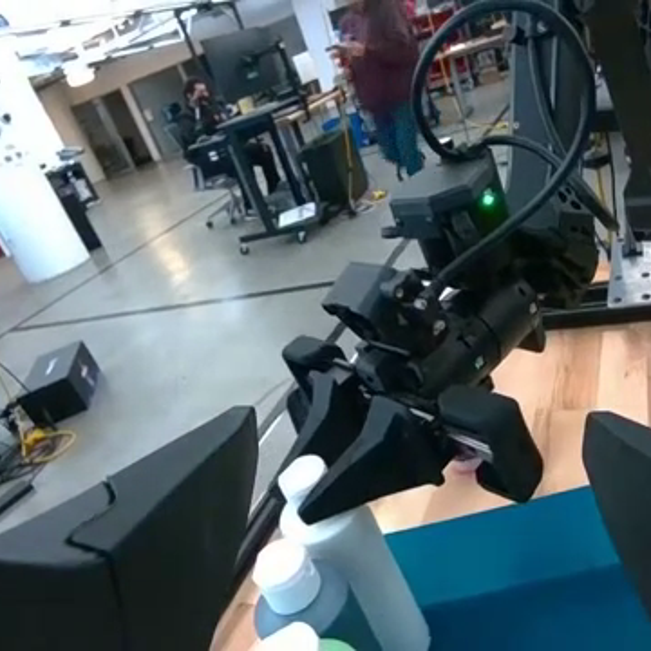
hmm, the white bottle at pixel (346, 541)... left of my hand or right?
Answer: left
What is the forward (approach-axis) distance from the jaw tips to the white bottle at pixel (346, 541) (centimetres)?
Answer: 16.2 cm
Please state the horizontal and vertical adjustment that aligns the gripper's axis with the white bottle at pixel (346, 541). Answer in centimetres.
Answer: left by 2.3 cm, down by 16.0 cm
